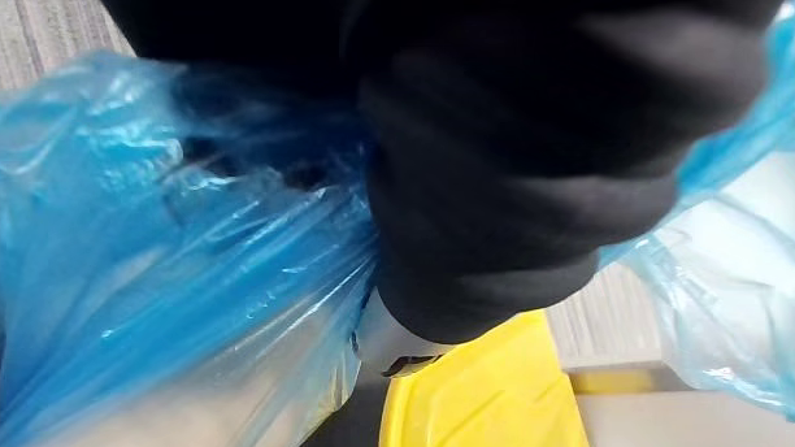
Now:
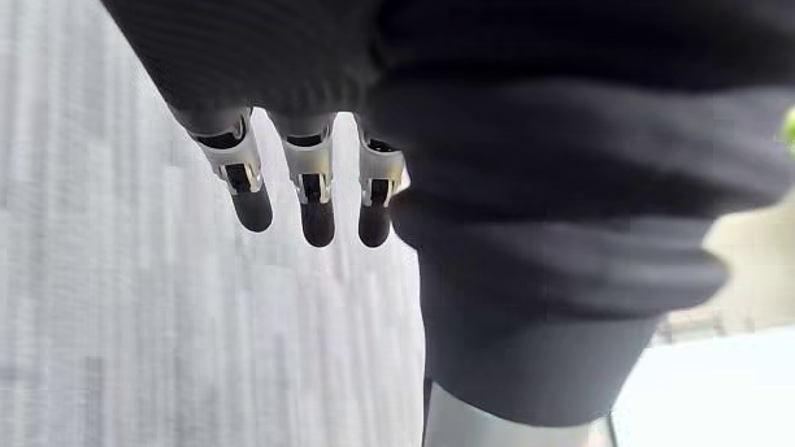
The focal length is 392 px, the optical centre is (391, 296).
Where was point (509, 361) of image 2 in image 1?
on the gripper
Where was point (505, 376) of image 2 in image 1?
on the gripper
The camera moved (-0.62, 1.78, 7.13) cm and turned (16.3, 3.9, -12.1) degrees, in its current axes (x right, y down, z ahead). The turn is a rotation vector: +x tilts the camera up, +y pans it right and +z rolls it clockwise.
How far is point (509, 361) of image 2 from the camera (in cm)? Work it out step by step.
Same point in image 1: it moves with the camera, so can't triangulate
Estimated depth ≈ 7.9 cm
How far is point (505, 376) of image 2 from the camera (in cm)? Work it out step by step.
Same point in image 1: it moves with the camera, so can't triangulate
Estimated depth ≈ 8.1 cm
